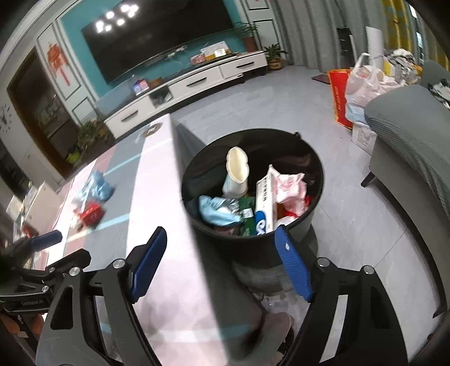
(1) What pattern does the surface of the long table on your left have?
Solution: Wide coloured stripes
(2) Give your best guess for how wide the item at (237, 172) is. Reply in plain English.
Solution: A gripper closing on the item at (237, 172) needs an opening of about 3.9 cm.
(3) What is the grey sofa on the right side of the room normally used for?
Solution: Sitting or lounging on
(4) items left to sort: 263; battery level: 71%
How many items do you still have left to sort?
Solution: 263 items
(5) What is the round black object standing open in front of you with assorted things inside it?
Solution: It is a bin holding assorted items.
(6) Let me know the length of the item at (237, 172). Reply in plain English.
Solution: Judging from the image, the item at (237, 172) is about 10.4 cm long.
